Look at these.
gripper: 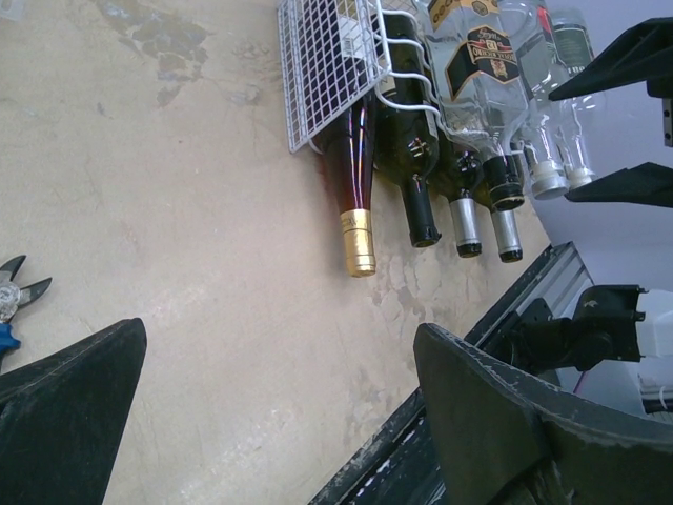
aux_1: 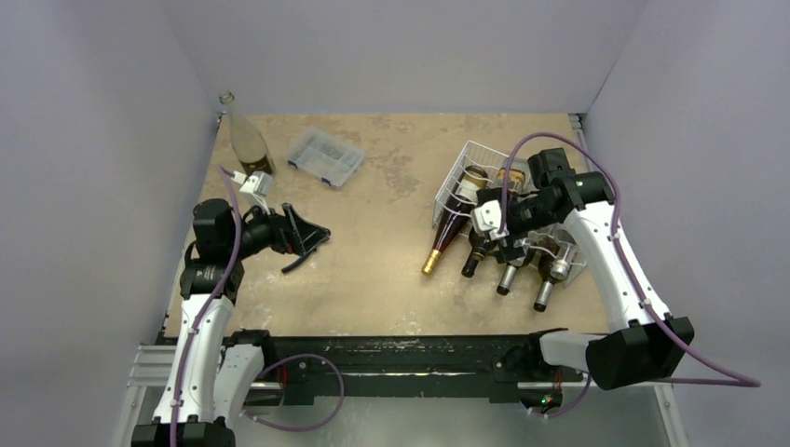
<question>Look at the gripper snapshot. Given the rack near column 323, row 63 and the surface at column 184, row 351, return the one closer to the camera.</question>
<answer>surface at column 184, row 351</answer>
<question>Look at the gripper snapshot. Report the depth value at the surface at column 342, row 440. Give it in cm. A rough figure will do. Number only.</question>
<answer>41</answer>
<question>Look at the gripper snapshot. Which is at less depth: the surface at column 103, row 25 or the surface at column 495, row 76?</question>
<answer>surface at column 103, row 25</answer>
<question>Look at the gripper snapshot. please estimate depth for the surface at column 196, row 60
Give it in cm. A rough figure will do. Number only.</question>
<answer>44</answer>
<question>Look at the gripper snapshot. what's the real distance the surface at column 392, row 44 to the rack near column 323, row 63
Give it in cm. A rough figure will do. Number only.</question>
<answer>8</answer>
